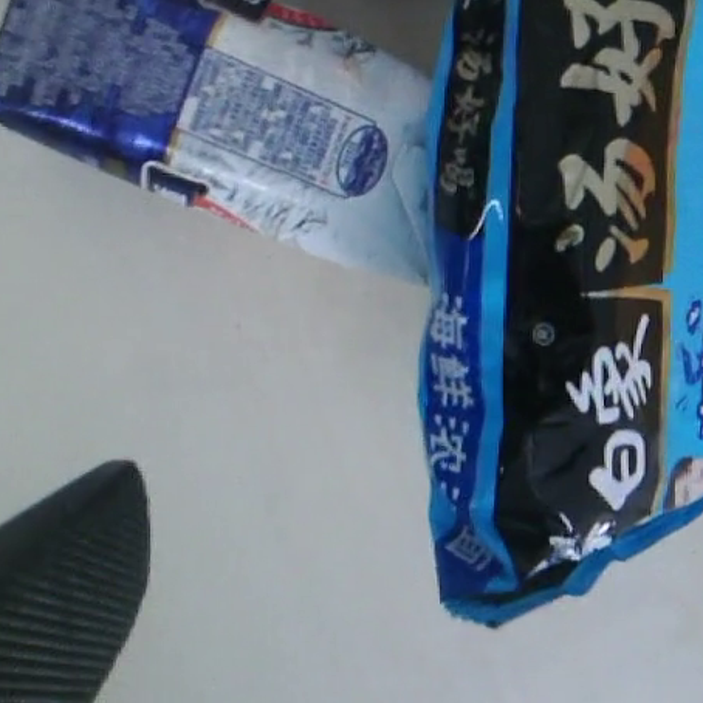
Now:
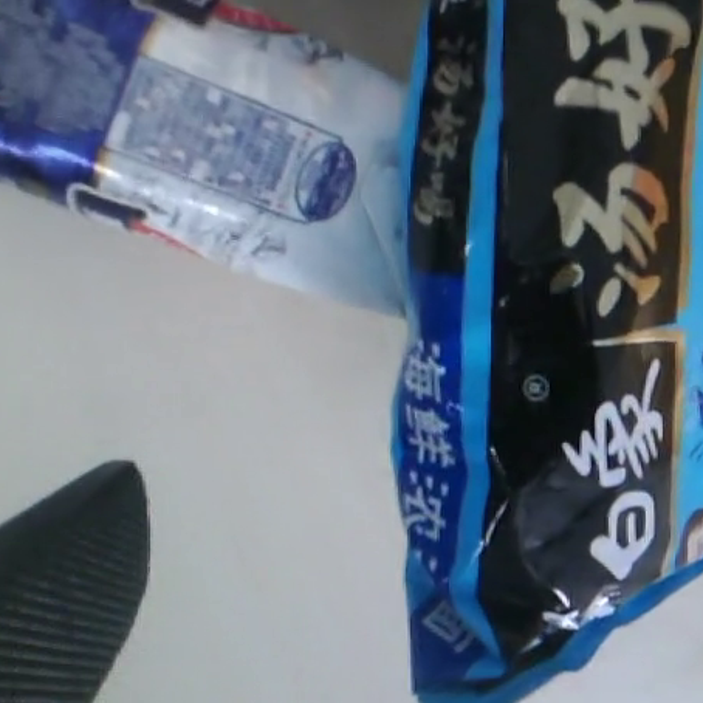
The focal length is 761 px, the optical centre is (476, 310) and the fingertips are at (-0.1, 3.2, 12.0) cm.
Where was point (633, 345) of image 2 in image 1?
[625, 299]
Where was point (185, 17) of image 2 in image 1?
[244, 15]
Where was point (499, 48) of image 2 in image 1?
[514, 37]
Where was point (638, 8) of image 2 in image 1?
[631, 4]
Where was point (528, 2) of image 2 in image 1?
out of view
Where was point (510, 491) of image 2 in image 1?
[521, 424]
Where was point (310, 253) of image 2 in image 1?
[348, 225]
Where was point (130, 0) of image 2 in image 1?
out of view
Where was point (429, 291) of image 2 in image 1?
[453, 251]
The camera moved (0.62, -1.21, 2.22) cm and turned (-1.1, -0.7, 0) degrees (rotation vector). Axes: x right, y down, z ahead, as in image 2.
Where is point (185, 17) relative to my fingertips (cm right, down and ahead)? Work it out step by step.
Same point in image 1: (244, 15)
Lens distortion: small
Without the rotation = (244, 15) rotated by (1.1, 0.7, 0) degrees = (252, -1)
Parallax in x = 252 - 185 = 67 px
Pixels from centre = 252 - 476 = -224 px
Depth = (focal length · move right - pixels from centre · move ahead) / parallax = (761 · 0.62 - (-224) · 2.22) / 67 = (471.82 - (-497.28)) / 67 = 969.1 / 67 = 14.5 cm
Right of the camera = (x - centre x) · depth / focal length = (185 - 476) · 14.5 / 761 = -5.5 cm
Down from the camera = (y - centre y) · depth / focal length = (17 - 310) · 14.5 / 761 = -5.6 cm
From the fingertips = (right, down, depth) - fingertips = (-5.5, -5.6, 14.5) - (-0.1, 3.2, 12.0) = (-5.4, -8.8, 2.5) cm
Is that point where the fingertips would close? no
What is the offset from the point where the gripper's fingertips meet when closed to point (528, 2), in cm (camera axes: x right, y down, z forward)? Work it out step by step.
Same point in image 1: out of view, so can't triangulate
Estimated depth ≈ 11.1 cm
Right of the camera = (x - centre x) · depth / focal length = (528 - 476) · 11.1 / 761 = 0.8 cm
Down from the camera = (y - centre y) · depth / focal length = (2 - 310) · 11.1 / 761 = -4.5 cm
From the fingertips = (right, down, depth) - fingertips = (0.8, -4.5, 11.1) - (-0.1, 3.2, 12.0) = (0.9, -7.7, -0.9) cm
Is that point where the fingertips would close? no
